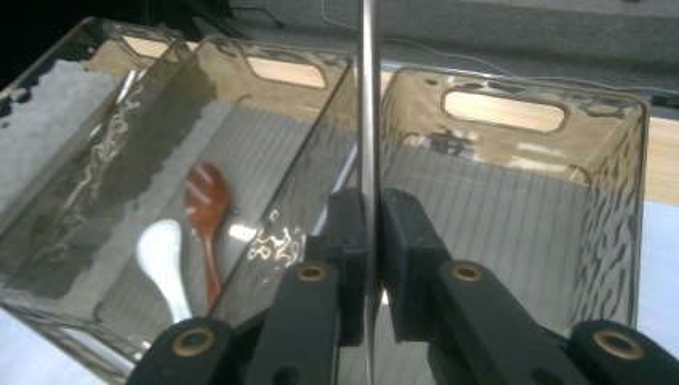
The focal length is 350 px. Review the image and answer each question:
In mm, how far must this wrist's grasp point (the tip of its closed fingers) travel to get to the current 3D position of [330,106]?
156

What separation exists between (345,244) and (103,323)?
0.308 m

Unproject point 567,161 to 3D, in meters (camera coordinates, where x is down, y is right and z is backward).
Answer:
(-0.024, 0.171, -0.258)

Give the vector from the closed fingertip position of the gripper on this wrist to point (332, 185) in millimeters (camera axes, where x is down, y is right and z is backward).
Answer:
(-13, -15, -182)

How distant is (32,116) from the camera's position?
370mm

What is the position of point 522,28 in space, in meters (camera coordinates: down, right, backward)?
(-0.601, 0.670, -1.262)

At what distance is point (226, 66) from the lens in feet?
1.129

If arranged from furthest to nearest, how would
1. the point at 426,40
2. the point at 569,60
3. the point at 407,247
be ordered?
1. the point at 426,40
2. the point at 569,60
3. the point at 407,247

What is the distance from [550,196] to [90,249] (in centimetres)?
39.1

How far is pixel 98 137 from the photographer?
0.962ft

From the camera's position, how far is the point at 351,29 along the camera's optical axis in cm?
146.9

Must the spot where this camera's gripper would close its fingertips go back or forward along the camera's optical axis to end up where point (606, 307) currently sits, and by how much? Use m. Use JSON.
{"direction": "forward", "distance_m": 0.065}

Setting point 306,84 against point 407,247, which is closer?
point 407,247

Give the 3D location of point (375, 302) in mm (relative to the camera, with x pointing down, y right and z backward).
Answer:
(28, 9, -89)

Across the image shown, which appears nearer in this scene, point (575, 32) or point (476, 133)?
point (476, 133)

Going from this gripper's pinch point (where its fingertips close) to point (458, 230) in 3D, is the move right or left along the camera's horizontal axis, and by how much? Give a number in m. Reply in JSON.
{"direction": "right", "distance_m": 0.081}

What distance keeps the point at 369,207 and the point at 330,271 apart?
2.8cm

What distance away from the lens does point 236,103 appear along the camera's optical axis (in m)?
0.377

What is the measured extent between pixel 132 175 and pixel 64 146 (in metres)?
0.153

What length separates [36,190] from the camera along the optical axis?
0.376m

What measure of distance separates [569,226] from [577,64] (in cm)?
118.4

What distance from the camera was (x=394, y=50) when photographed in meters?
1.347

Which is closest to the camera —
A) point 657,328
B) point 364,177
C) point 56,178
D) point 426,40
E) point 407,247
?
point 407,247

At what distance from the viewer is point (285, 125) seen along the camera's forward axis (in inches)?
13.69

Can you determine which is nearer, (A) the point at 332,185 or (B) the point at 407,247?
(B) the point at 407,247

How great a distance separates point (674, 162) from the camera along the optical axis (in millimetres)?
261

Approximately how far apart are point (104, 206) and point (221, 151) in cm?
11.4
